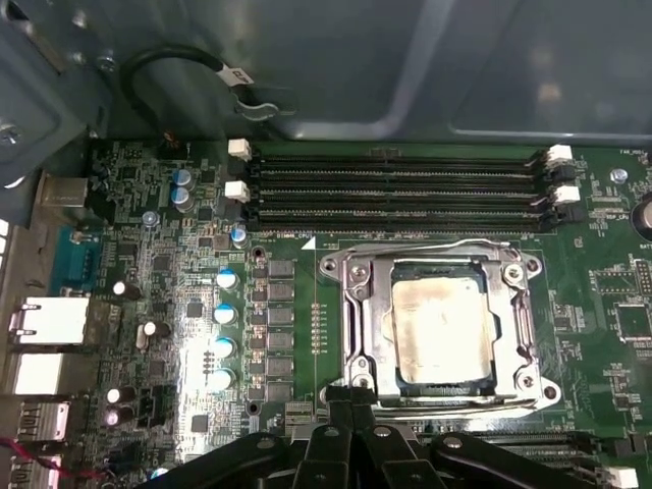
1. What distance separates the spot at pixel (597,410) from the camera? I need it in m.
0.173
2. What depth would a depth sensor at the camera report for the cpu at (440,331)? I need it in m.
0.170
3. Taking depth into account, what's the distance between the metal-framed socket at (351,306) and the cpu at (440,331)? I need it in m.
0.039
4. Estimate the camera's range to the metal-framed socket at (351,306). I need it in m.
0.175
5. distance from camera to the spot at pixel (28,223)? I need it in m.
0.153
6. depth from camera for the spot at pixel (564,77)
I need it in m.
0.159
